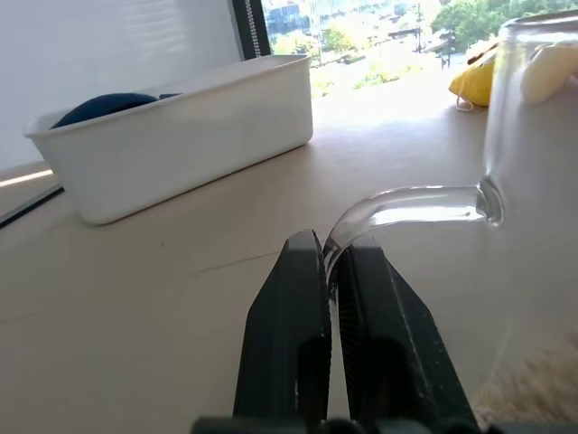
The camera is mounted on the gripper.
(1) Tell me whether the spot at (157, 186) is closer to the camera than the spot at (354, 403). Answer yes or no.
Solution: no
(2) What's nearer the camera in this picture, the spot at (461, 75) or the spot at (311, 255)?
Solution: the spot at (311, 255)
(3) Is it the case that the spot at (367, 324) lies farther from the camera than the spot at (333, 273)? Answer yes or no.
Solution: no
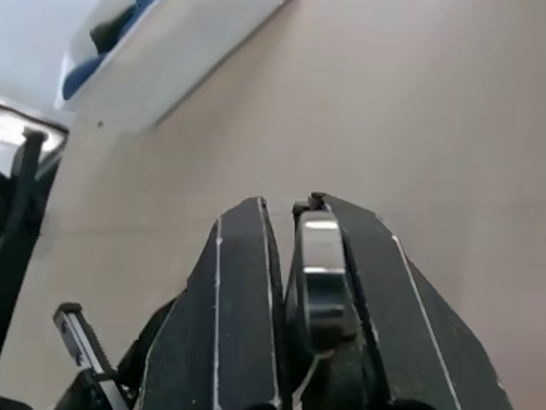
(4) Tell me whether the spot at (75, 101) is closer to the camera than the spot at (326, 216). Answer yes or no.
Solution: no
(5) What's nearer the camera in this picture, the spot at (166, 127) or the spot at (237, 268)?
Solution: the spot at (237, 268)
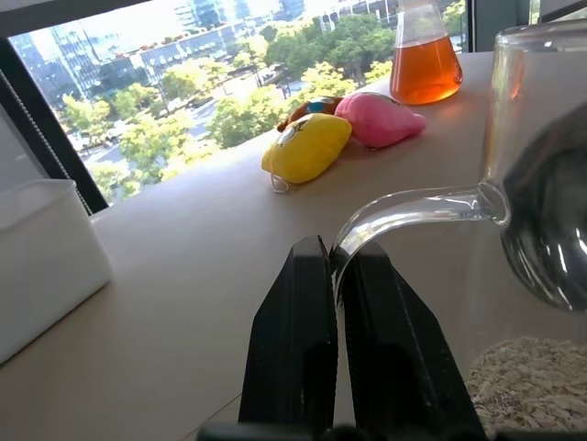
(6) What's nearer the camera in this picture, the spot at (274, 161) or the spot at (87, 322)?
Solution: the spot at (87, 322)
